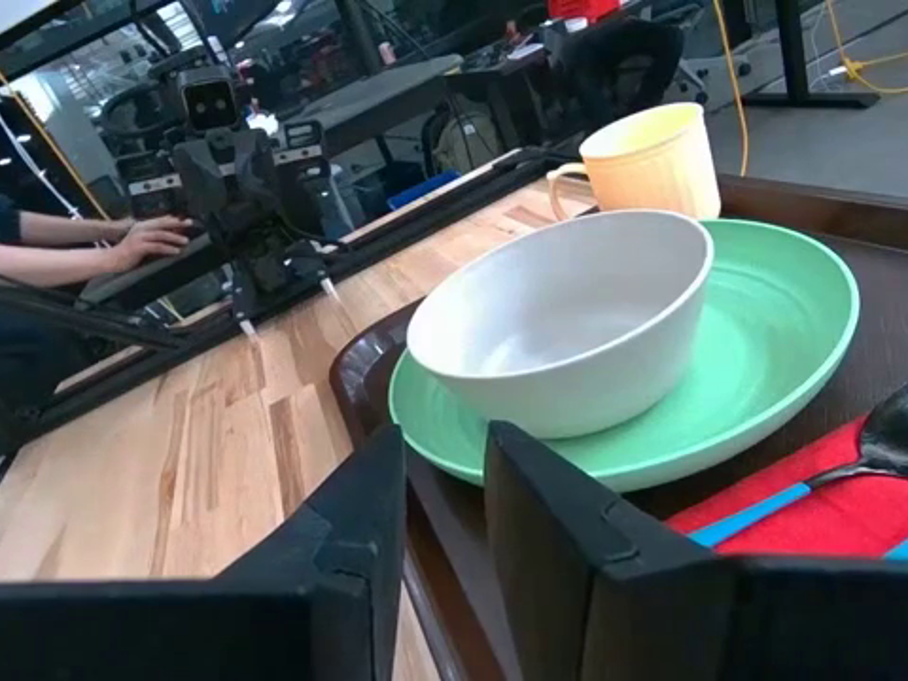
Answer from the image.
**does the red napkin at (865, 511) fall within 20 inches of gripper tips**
Yes.

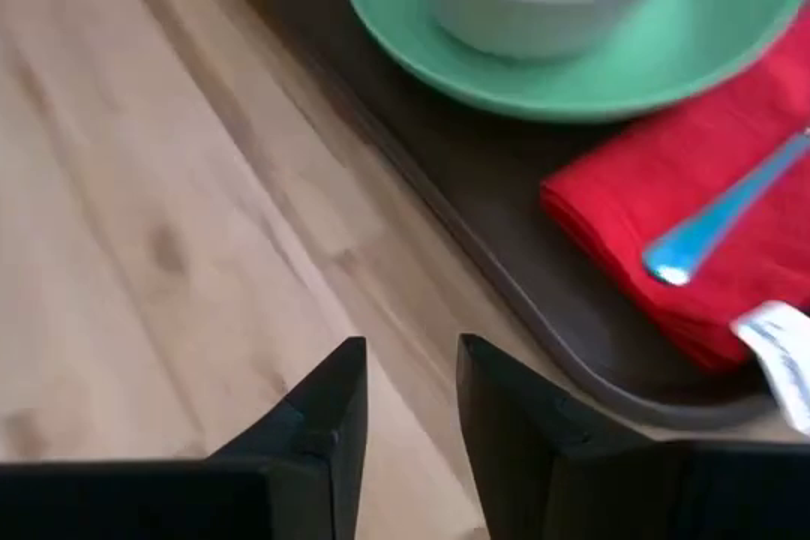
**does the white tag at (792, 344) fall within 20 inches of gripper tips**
Yes.

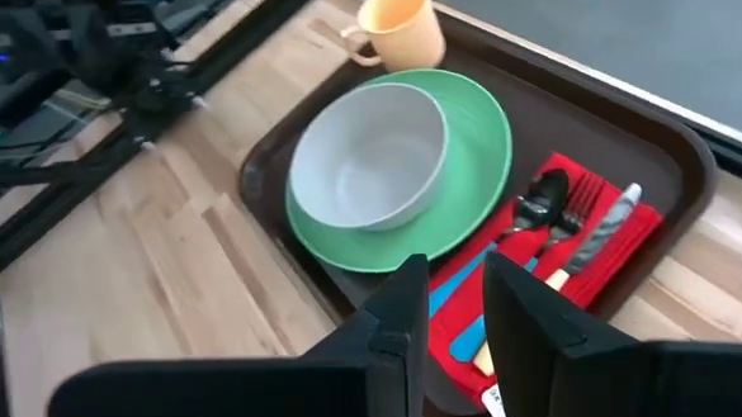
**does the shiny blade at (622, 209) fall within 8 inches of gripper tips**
No.

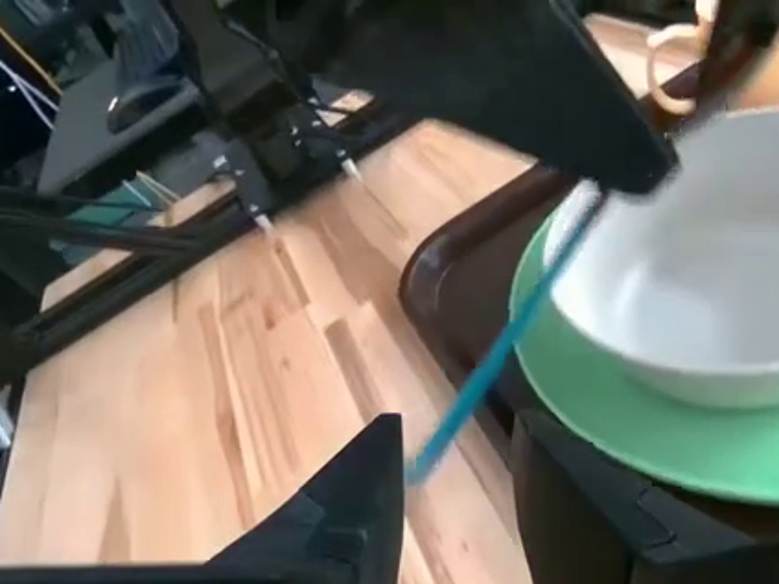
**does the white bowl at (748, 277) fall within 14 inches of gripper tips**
Yes.

